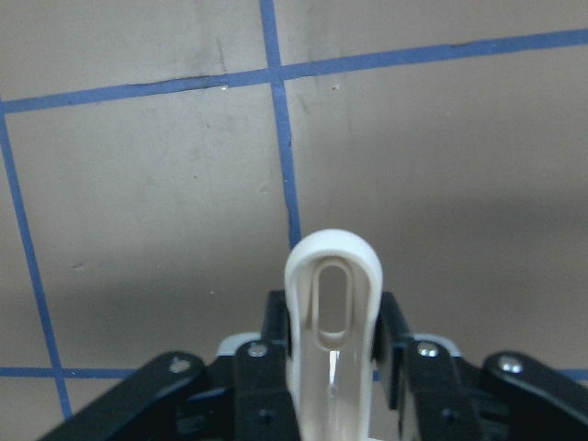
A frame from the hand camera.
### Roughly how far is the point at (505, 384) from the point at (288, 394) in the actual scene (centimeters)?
5.2 centimeters

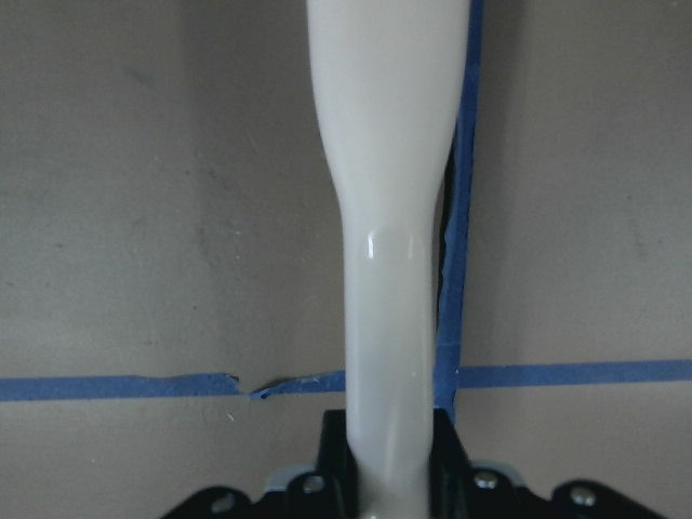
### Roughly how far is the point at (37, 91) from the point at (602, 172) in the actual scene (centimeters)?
19.5 centimeters

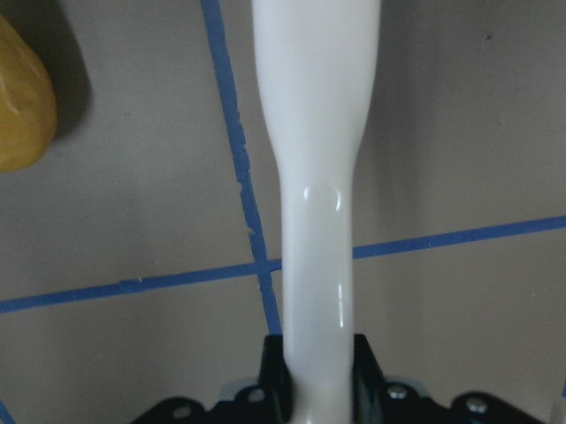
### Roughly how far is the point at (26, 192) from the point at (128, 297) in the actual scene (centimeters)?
9.8 centimeters

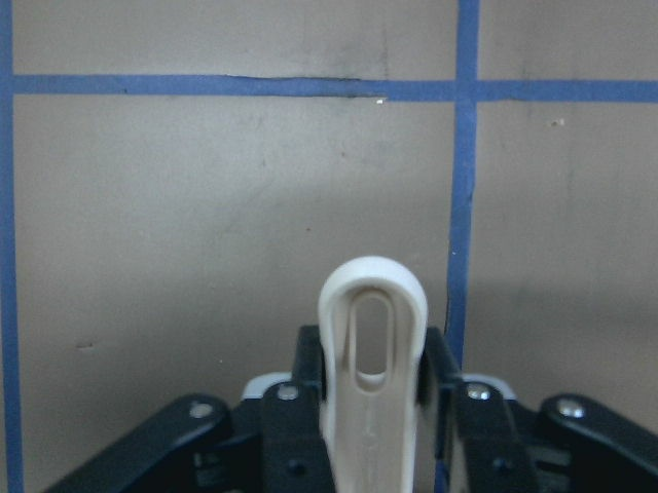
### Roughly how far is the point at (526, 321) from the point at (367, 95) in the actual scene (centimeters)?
13.2 centimeters

